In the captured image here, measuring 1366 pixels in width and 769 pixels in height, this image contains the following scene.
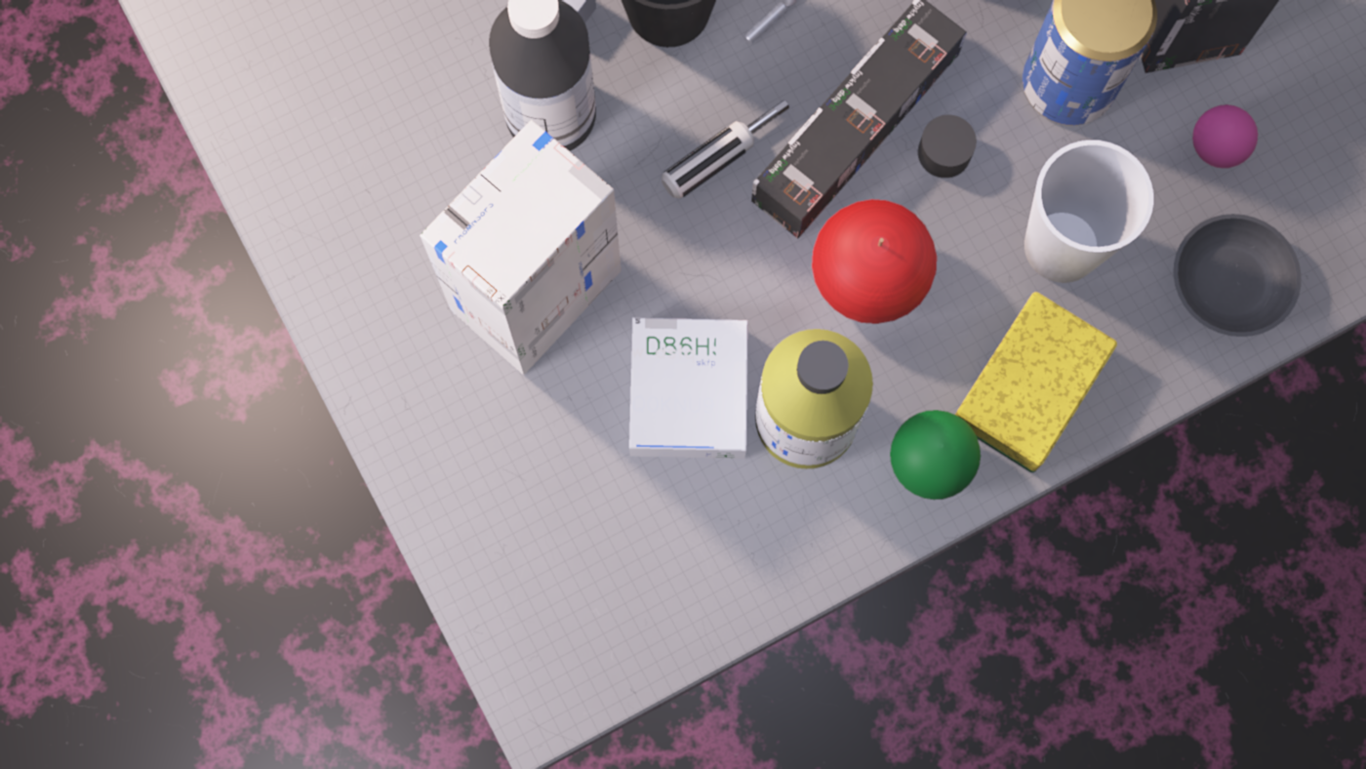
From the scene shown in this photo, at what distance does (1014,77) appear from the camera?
4.495 feet

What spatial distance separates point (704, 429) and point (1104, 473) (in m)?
0.954

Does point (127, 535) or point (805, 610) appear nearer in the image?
point (805, 610)

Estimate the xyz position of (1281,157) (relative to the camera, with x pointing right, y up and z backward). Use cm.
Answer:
(41.1, 15.6, -135.7)

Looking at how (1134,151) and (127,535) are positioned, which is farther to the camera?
(127,535)

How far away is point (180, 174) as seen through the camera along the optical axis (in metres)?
2.200

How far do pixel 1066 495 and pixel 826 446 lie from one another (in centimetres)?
94.5

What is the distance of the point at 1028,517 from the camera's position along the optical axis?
6.941ft

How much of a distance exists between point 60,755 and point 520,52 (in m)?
1.161

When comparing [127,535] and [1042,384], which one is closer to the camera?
[1042,384]

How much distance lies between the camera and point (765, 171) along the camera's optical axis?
1.310m

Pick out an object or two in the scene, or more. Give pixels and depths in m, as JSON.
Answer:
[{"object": "bottle", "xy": [544, 69], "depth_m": 1.225}, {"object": "bowl", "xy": [1237, 275], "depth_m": 1.334}]

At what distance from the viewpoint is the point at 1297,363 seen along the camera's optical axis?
2.156 m

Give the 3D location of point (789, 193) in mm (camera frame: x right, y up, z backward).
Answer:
(71, 126, -1306)

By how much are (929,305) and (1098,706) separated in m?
0.877

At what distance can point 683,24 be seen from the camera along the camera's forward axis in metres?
1.323

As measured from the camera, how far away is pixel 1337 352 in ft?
7.084

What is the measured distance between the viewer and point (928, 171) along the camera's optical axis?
135.1cm
